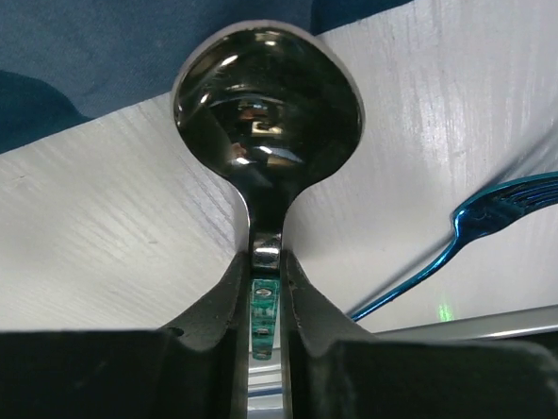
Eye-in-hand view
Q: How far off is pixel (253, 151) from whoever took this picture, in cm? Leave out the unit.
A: 9.6
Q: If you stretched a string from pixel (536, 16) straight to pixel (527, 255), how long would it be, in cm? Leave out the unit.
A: 10.9
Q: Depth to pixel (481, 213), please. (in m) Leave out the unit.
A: 0.127
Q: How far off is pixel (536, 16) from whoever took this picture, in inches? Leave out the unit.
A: 3.0
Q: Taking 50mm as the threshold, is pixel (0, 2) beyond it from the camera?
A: yes
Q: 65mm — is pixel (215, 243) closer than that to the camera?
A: no
